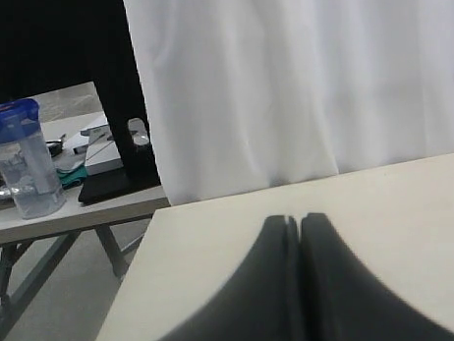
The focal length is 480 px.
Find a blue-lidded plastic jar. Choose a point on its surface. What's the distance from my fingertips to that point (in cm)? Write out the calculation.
Where the fingertips would meet: pixel (302, 270), depth ≈ 12.0 cm
Blue-lidded plastic jar: pixel (12, 129), depth ≈ 72.5 cm
Forward = object depth - fingertip depth = 72.5 - 12.0 = 60.5 cm
Right of the fingertips ≈ -42.3 cm
Down from the fingertips ≈ -5.0 cm
Distance = √(forward² + right² + down²) = √(60.5² + (-42.3)² + (-5.0)²) = 74.0 cm
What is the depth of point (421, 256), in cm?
51.0
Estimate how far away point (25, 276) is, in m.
1.096
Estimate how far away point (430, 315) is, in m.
0.428
